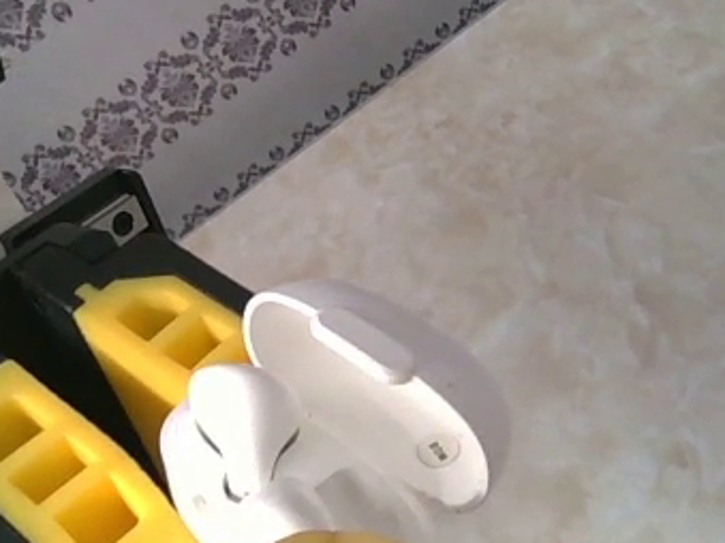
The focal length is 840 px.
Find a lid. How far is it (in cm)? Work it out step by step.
Location: (396, 388)
Endpoints: (250, 301), (499, 459)
Span in the image = √((499 - 250)² + (459 - 301)²) = 295 px
Physical span ≈ 4.3 cm
Distance from the camera = focal length × physical span / span in the image = 840 × 4.3 / 295 = 12.2 cm
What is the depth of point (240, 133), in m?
0.71
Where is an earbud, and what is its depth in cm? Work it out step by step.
Location: (249, 417)
Endpoints: (225, 367), (273, 469)
Span in the image = √((273 - 225)² + (469 - 367)²) = 113 px
Physical span ≈ 1.5 cm
Distance from the camera = focal length × physical span / span in the image = 840 × 1.5 / 113 = 11.2 cm
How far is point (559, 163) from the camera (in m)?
0.54
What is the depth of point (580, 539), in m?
0.40
